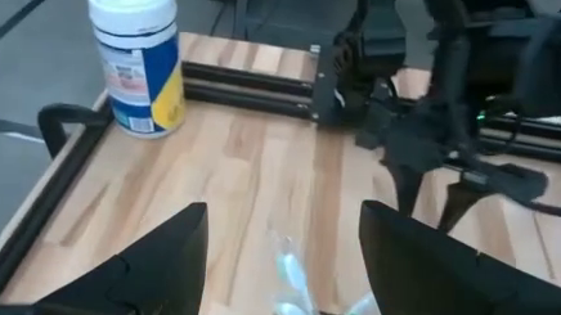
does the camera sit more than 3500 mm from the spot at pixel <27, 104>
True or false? False
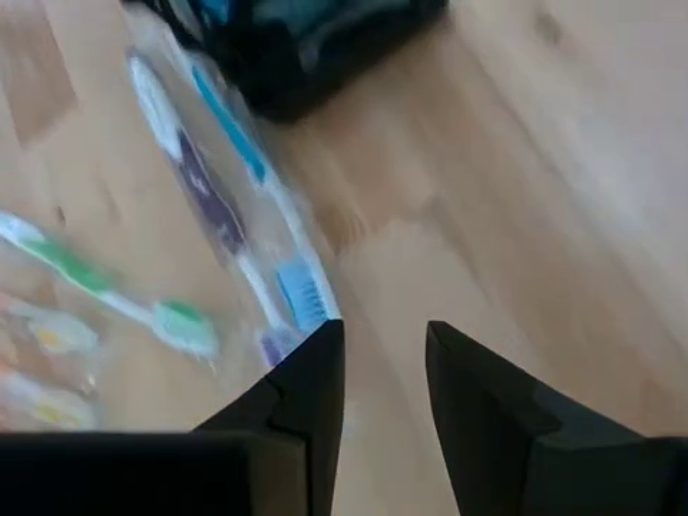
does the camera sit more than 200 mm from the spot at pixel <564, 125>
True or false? False
